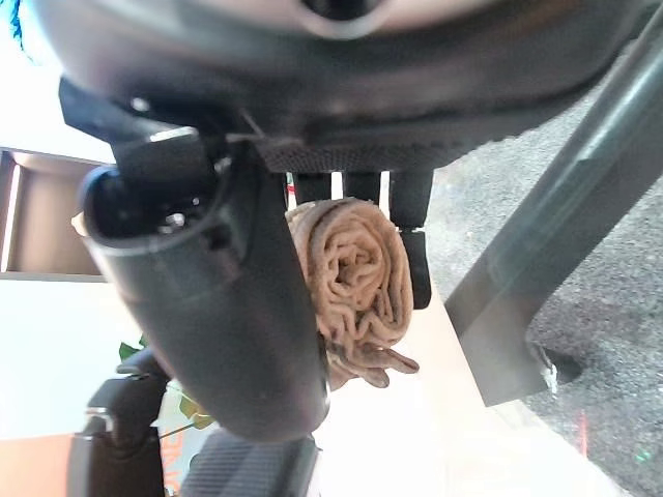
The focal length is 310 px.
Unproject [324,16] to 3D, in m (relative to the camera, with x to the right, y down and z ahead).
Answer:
(-0.001, -0.032, 0.041)

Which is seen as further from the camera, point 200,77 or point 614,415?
point 614,415

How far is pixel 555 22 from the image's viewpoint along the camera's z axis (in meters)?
0.042

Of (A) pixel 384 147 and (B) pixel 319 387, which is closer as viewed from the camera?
(A) pixel 384 147

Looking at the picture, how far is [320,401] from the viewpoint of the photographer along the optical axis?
0.097 meters

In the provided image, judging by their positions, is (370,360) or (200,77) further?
(370,360)

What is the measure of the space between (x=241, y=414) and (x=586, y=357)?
65.0 cm

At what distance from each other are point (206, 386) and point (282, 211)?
47 mm

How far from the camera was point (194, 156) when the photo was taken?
5.7cm

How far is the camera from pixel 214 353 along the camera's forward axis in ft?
0.238

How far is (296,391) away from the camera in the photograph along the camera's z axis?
0.089 metres

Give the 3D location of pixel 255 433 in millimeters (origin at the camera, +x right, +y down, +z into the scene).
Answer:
(-22, 50, 90)

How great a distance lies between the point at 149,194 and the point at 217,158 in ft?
0.049

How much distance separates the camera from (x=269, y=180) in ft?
0.223

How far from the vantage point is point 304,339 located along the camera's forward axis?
86mm

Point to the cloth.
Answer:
[352,269]

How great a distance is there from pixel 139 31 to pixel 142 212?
1.20 inches

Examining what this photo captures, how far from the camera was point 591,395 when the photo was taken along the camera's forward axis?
1.698 feet
